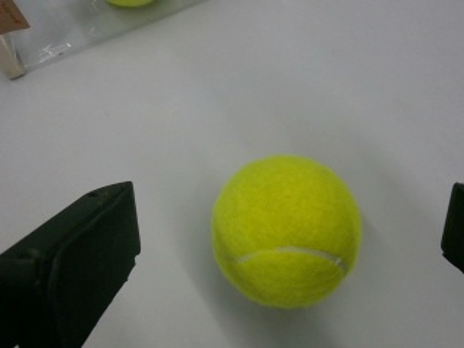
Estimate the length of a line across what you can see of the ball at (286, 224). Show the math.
Physical size ≈ 6.2 cm
Edges: (286, 155), (286, 308)
Apparent size = 308 - 155 = 153 px
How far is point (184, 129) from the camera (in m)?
0.20
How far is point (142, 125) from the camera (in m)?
0.20
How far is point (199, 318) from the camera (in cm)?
16.1
